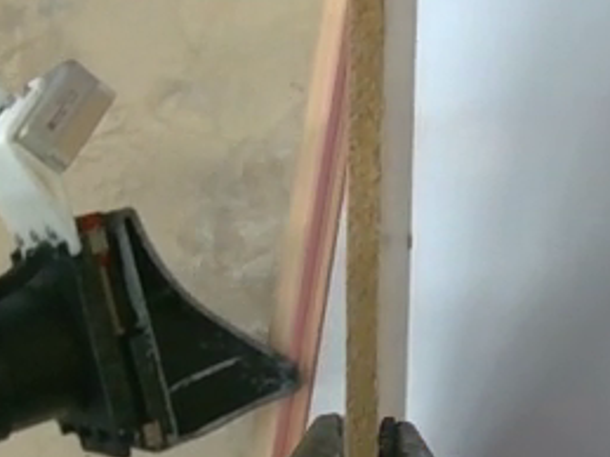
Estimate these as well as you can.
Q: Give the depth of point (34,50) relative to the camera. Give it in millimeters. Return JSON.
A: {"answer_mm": 676}
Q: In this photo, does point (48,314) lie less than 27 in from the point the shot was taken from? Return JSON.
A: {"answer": true}
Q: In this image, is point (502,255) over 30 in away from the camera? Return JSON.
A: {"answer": false}
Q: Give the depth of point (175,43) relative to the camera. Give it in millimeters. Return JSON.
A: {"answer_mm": 595}
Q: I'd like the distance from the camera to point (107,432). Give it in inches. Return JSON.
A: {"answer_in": 16.5}
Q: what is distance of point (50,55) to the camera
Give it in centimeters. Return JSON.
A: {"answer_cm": 66.6}
